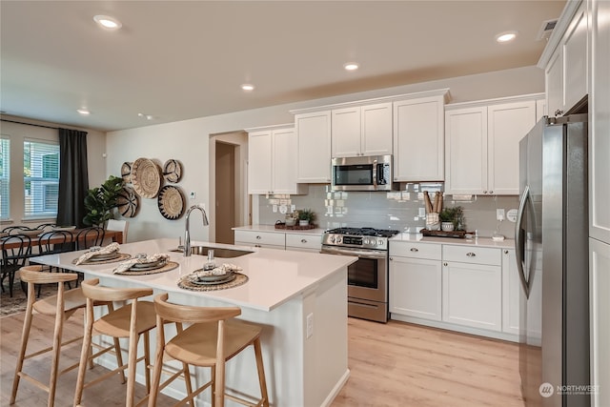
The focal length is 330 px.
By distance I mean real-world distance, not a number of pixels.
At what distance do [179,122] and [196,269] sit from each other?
4234 mm

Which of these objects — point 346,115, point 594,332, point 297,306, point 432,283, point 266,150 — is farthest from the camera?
point 266,150

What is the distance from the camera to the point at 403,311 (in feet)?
11.1

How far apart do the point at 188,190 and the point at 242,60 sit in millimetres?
2999

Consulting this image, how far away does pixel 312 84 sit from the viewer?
3.76 meters

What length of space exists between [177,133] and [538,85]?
5.11m

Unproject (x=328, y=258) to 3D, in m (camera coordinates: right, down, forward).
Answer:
(0.17, 0.40, 2.37)

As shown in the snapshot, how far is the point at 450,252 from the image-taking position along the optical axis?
10.3 feet

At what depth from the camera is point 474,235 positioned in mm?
3461

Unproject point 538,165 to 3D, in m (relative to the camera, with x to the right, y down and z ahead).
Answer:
(1.15, -0.19, 1.62)

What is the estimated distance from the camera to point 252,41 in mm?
2713

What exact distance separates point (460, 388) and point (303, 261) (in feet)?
4.62

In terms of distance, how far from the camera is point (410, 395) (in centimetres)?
221

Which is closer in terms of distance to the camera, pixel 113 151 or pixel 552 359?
pixel 552 359

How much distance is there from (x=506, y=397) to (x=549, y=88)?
2.10m

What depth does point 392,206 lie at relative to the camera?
395cm

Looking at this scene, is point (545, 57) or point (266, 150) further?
point (266, 150)

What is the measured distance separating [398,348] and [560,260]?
1.83 m

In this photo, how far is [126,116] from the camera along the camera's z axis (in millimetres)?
5316

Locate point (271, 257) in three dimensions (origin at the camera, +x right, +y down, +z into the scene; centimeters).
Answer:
(-25, 40, 244)

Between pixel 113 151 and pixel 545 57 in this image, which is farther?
pixel 113 151

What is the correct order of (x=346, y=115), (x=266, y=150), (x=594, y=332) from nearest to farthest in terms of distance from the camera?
(x=594, y=332)
(x=346, y=115)
(x=266, y=150)

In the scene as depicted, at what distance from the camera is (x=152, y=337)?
2.34 m
